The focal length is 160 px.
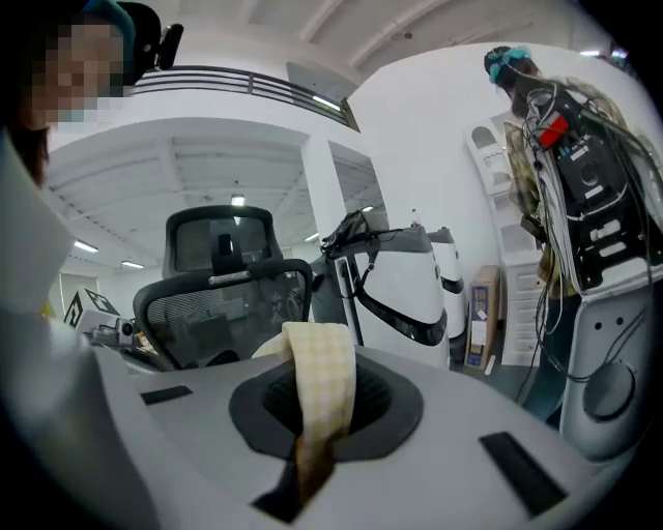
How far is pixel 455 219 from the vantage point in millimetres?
1273

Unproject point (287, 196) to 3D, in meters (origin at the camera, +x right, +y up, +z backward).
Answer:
(-0.933, 1.454, -3.018)

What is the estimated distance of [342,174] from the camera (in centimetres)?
264.6

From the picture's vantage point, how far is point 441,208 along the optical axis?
53.58 inches

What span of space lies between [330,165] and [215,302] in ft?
5.331

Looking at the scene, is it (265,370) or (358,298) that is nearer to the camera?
(265,370)

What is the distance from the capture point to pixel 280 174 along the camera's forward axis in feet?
7.427

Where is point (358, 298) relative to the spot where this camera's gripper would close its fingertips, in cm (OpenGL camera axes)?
(11.7, -8.2, -53.4)

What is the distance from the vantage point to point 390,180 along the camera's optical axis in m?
1.774

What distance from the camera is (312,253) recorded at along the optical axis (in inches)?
255.82

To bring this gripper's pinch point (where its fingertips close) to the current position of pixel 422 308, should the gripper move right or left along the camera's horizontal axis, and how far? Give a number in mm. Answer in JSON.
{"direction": "right", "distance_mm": 348}

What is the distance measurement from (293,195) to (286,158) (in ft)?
3.086

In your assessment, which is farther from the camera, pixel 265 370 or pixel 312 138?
pixel 312 138

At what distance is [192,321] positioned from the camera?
30.6cm

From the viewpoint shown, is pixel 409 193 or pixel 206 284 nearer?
pixel 206 284

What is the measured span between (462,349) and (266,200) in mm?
3720

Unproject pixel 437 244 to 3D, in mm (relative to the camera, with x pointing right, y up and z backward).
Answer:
(762, 156, -1009)

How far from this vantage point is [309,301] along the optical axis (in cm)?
54.9

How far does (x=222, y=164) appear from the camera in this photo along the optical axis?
62.75 inches

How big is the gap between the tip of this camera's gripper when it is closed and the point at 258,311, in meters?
0.399

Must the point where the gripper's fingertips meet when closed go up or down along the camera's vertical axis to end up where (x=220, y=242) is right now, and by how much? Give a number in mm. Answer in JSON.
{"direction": "up", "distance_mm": 104}

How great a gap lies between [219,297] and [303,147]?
1814 millimetres

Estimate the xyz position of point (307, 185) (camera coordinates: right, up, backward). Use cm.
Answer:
(-43.8, 139.1, -251.2)

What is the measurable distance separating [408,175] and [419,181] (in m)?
0.158

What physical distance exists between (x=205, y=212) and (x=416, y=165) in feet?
6.526

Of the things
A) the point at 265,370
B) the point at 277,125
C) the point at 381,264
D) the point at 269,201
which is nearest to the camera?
the point at 265,370

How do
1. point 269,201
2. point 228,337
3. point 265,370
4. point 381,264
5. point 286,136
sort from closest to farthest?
point 265,370 < point 228,337 < point 381,264 < point 286,136 < point 269,201
